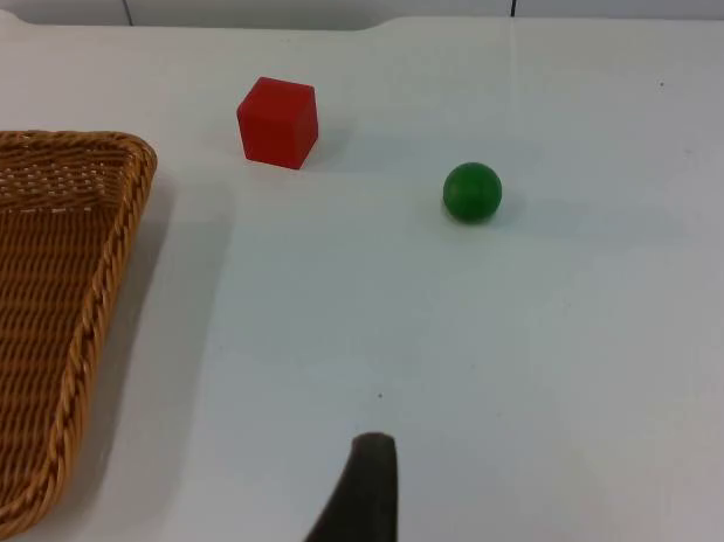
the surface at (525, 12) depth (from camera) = 73.2 cm
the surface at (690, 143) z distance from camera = 59.1 cm
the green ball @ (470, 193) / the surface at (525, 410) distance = 16.7 cm
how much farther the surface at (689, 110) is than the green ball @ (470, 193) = 10.4 cm
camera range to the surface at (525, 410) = 42.8 cm
